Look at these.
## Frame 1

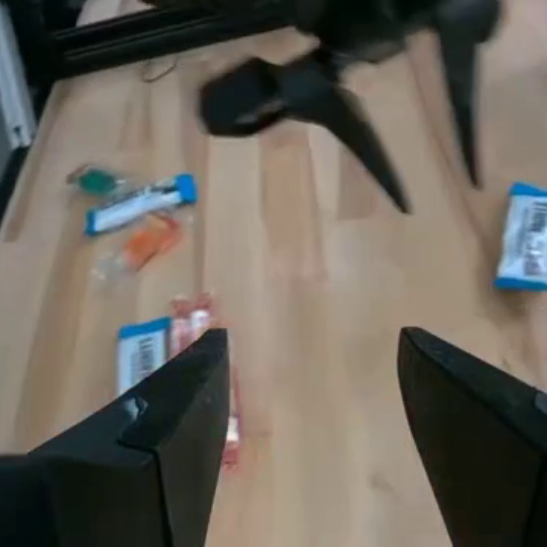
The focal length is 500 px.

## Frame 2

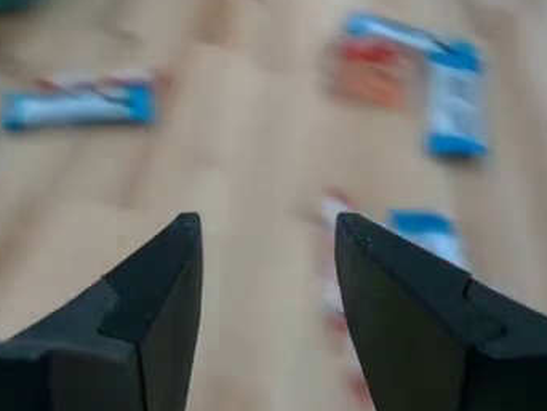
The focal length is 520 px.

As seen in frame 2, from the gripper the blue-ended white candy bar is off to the left.
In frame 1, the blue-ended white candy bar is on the right.
